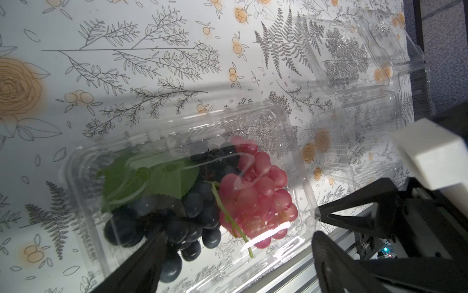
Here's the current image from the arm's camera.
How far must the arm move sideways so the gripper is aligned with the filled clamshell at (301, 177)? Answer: right: 10cm
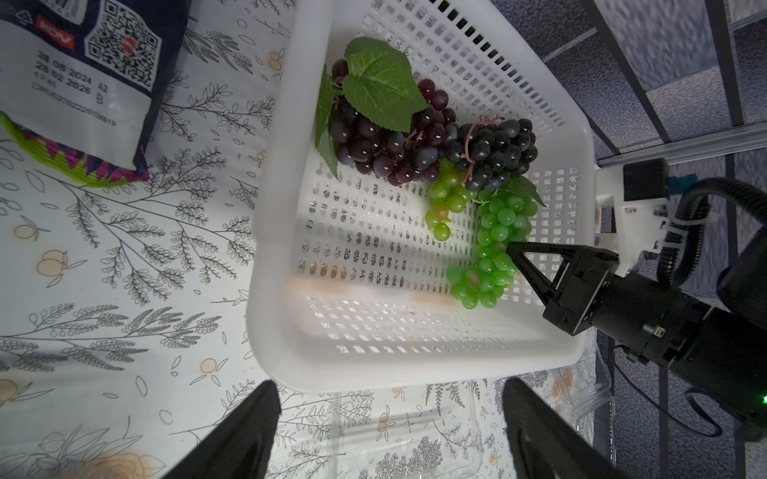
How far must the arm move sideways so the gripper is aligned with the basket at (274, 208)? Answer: left: 5cm
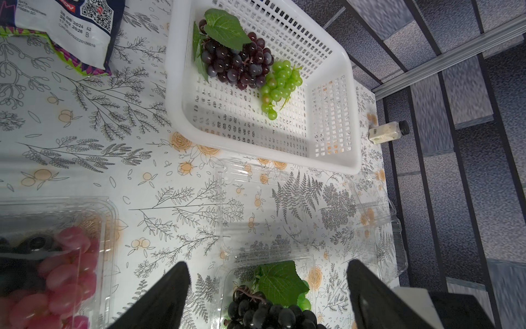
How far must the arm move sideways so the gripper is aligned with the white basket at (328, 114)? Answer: right: 14cm
